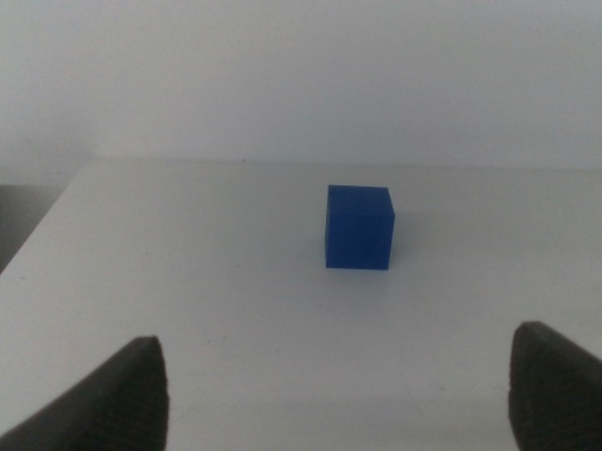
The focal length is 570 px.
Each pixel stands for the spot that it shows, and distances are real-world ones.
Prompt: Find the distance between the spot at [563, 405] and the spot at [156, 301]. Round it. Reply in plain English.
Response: distance from the spot at [563, 405] to the spot at [156, 301] is roughly 0.36 m

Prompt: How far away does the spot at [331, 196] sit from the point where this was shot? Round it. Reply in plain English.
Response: From the viewpoint of this photo, the spot at [331, 196] is 0.46 m away.

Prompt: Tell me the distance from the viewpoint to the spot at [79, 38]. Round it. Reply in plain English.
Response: The depth at the spot at [79, 38] is 0.59 m.

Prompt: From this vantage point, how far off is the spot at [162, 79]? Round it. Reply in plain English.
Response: In this image, the depth of the spot at [162, 79] is roughly 0.61 m.

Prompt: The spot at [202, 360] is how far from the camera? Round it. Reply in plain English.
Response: The spot at [202, 360] sits 0.37 m from the camera.

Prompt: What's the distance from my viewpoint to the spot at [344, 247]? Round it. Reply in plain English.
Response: The spot at [344, 247] appears at a camera distance of 0.45 m.

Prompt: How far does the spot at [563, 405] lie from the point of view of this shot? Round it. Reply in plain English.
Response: The distance from the camera to the spot at [563, 405] is 0.09 m.

